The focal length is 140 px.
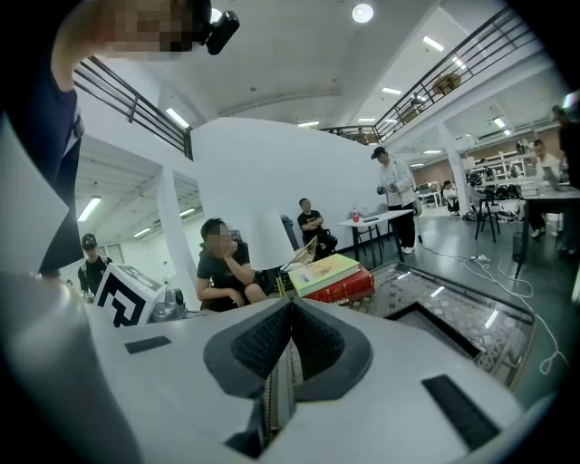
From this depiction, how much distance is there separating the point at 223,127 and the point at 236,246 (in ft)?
9.554

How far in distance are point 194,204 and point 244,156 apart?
2619 mm

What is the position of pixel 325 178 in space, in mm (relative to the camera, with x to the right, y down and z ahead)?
(679, -1041, 2527)

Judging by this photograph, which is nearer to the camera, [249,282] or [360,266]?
[360,266]

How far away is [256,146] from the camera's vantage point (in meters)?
2.386

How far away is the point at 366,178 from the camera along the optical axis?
261.7 centimetres

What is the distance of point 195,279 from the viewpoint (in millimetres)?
1762

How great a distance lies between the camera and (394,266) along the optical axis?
1.749 ft

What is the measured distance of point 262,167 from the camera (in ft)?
7.954

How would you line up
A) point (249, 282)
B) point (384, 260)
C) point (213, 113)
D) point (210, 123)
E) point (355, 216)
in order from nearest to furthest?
point (249, 282) → point (355, 216) → point (384, 260) → point (210, 123) → point (213, 113)

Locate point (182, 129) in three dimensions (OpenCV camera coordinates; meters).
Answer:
(-2.520, -2.385, 2.240)

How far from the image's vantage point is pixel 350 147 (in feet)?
8.325

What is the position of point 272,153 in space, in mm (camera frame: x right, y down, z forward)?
(-357, -1499, 2417)

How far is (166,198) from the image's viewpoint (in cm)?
156.7

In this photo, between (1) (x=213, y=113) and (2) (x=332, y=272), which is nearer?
(2) (x=332, y=272)

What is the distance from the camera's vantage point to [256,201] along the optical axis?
246.5 cm

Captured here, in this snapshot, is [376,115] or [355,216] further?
[376,115]

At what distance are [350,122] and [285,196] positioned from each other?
17.722 ft

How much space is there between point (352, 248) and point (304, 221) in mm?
1197

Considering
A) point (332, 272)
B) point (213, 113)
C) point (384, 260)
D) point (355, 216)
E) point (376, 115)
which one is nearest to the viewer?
point (332, 272)

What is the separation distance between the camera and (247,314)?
7.5 centimetres

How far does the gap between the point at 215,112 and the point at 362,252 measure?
6352mm

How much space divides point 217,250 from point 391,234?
3244 mm
